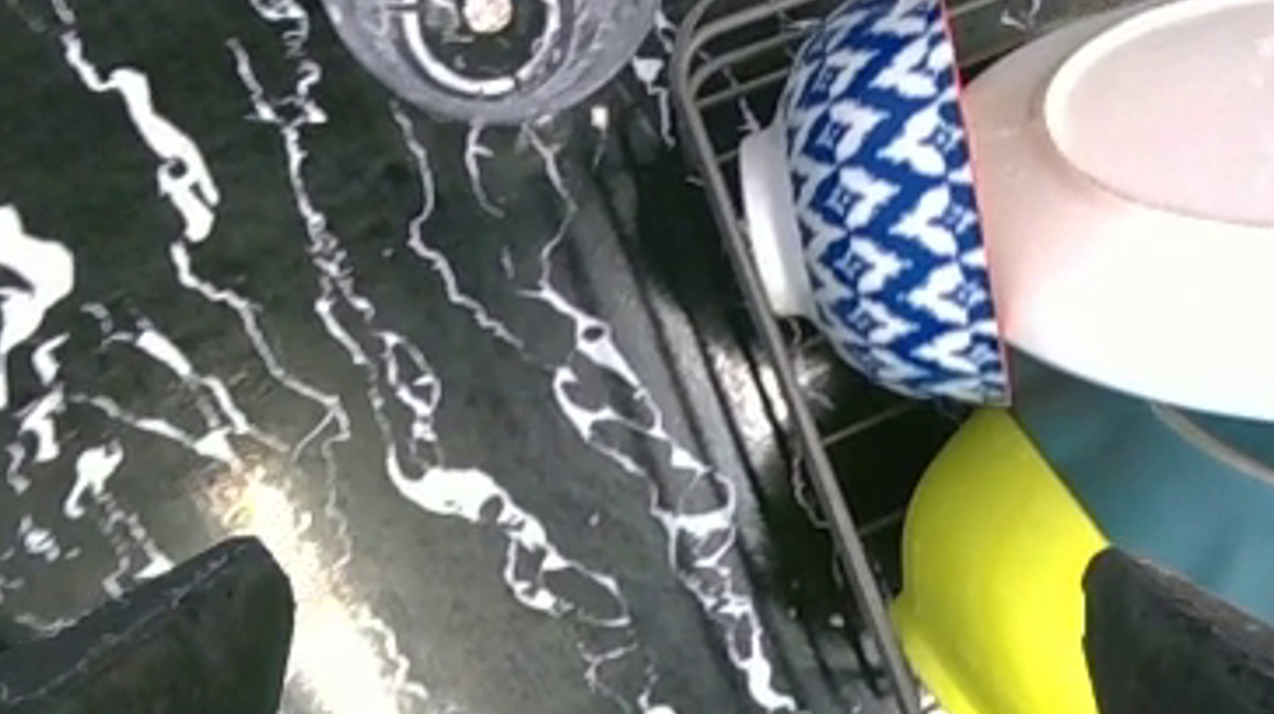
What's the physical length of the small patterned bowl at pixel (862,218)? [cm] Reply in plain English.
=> It's 9 cm long.
